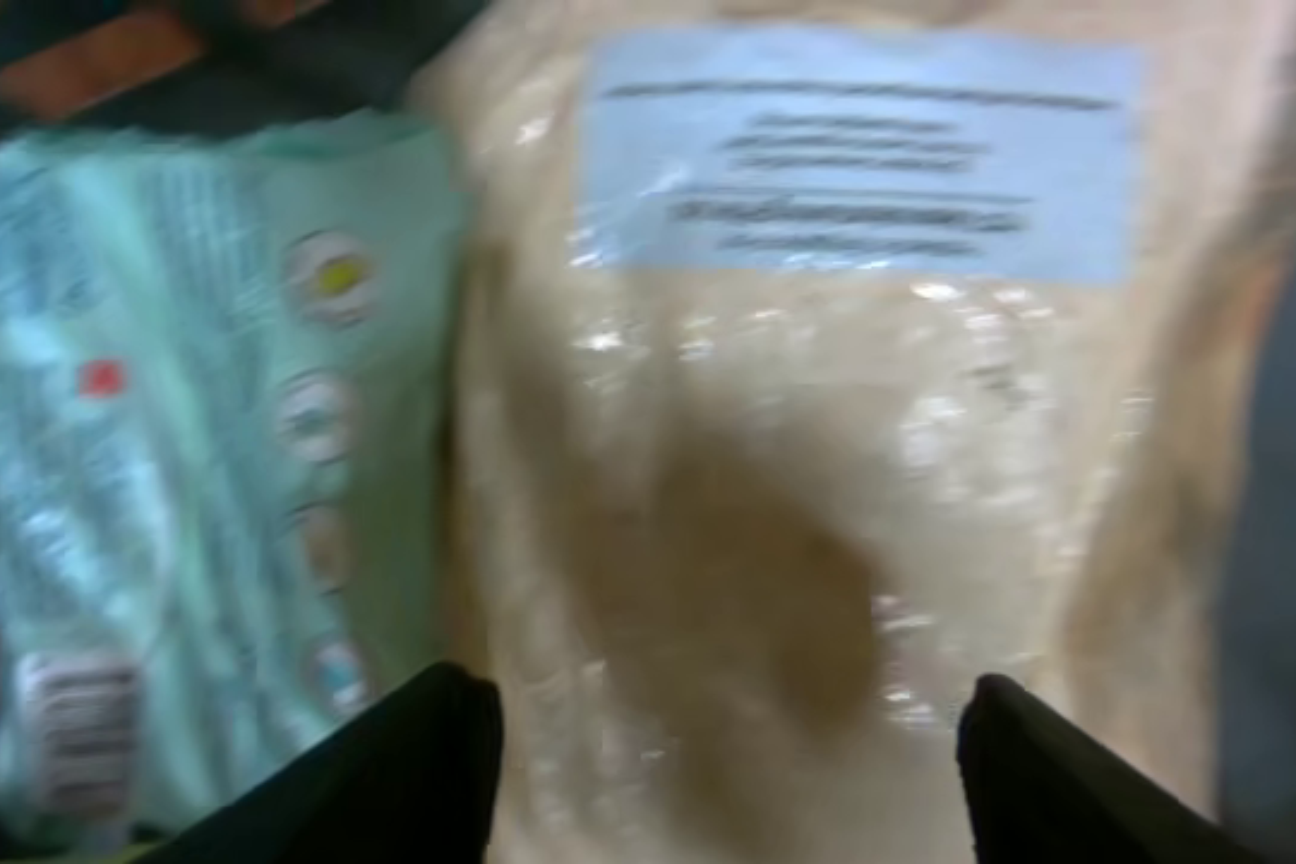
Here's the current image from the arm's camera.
approx. length of the white label located at x=80, y=687 (meters)	0.025
the white label located at x=80, y=687 z distance from camera (meters)	0.122
